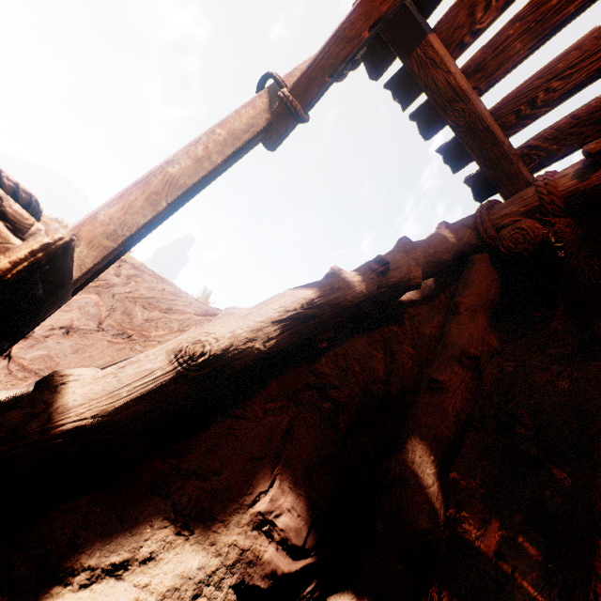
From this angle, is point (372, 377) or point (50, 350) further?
point (50, 350)

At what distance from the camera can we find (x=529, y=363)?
3.33 m

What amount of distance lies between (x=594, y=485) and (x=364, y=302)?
278 centimetres

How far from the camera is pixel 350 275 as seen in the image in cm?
218

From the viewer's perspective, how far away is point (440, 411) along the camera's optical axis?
2139 millimetres

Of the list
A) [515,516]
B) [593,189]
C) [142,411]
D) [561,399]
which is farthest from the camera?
[561,399]

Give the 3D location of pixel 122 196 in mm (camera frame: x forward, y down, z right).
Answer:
(1756, -606, -1040)

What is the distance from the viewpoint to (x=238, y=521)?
1490 mm

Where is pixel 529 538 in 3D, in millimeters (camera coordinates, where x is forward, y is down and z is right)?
(3141, 2488, 2390)

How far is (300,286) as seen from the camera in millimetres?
2033

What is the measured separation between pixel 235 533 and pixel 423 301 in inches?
104

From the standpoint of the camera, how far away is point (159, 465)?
4.93 feet

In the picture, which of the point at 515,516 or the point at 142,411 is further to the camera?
the point at 515,516

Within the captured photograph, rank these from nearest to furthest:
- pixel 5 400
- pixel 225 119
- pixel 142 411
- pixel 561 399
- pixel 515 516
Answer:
pixel 142 411 → pixel 5 400 → pixel 225 119 → pixel 515 516 → pixel 561 399

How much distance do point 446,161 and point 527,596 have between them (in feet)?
14.9

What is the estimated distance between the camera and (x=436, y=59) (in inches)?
104

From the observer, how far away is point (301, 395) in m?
1.98

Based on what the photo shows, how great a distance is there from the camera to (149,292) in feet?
13.6

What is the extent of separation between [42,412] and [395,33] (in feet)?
12.1

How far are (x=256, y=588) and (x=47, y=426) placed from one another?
3.92ft

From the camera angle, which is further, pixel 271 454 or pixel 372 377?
pixel 372 377

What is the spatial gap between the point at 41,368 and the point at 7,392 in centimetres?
78

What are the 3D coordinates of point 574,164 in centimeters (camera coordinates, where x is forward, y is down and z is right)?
(251, -113, 229)
